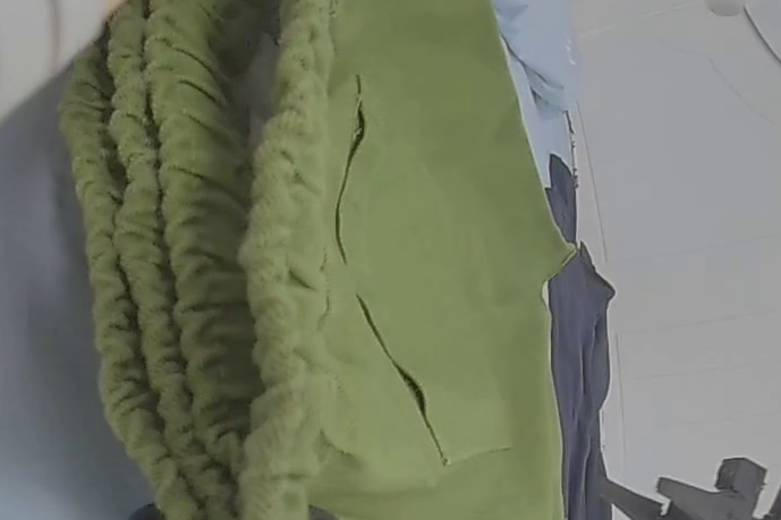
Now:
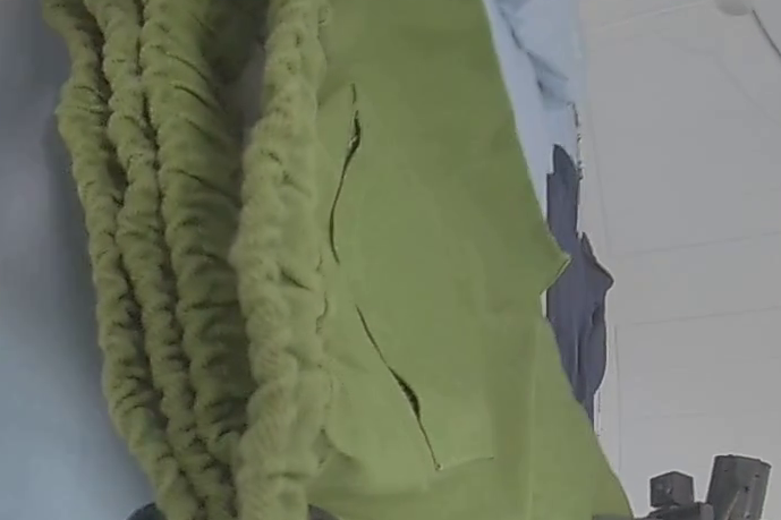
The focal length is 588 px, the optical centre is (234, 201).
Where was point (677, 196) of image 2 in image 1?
[673, 201]
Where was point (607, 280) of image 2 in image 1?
[607, 291]
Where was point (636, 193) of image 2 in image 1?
[632, 199]
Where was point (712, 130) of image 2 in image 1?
[706, 133]
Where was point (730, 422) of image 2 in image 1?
[736, 424]
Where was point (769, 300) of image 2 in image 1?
[769, 304]
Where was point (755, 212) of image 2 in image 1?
[752, 215]
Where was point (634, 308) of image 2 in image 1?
[633, 316]
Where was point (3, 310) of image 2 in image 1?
out of view
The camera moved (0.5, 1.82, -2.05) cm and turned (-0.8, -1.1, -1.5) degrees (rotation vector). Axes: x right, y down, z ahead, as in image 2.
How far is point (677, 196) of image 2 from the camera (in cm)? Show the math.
In image 1: (673, 201)
Lens distortion: too large to triangulate
Depth by eye ≈ 92.5 cm
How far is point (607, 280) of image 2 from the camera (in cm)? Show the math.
In image 1: (607, 291)
Lens distortion: too large to triangulate
Depth by eye ≈ 72.9 cm
